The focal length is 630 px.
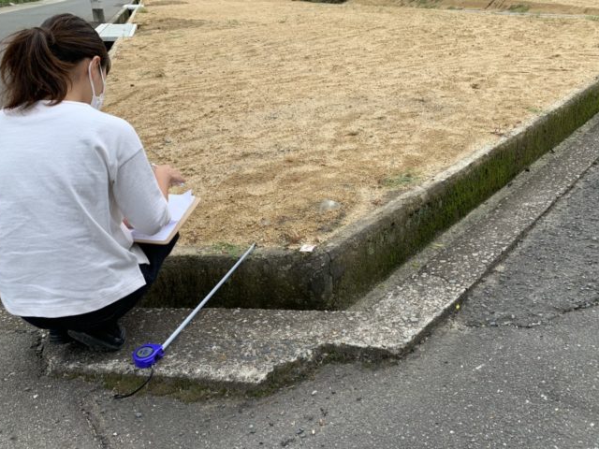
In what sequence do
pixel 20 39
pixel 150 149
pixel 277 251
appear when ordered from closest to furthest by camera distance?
pixel 20 39, pixel 277 251, pixel 150 149

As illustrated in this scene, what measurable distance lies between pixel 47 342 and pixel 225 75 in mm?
4247

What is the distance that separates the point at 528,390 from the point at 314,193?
151 cm

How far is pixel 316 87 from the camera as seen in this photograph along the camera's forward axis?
18.0 feet

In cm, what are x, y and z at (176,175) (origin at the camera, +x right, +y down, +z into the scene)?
(-48, -19, 249)

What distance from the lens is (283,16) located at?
10893 millimetres

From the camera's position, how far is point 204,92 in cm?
569

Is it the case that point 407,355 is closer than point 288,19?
Yes

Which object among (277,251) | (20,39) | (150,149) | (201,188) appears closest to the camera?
(20,39)

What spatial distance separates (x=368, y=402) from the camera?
215 cm

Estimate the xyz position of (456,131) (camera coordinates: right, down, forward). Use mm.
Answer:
(1009, -600, 4067)

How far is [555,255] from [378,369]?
1.27m

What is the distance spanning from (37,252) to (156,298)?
2.48ft

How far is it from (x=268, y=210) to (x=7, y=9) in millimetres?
22435

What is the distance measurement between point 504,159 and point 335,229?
1.50 meters

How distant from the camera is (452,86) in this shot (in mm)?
5202

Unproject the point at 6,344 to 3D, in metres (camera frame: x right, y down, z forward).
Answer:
(-1.21, 0.50, 2.62)

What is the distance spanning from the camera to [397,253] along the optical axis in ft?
9.80

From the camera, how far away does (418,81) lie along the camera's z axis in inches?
214

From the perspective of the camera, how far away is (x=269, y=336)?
8.05ft

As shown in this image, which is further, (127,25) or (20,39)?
(127,25)

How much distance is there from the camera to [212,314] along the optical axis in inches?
103

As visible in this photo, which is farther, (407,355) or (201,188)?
(201,188)
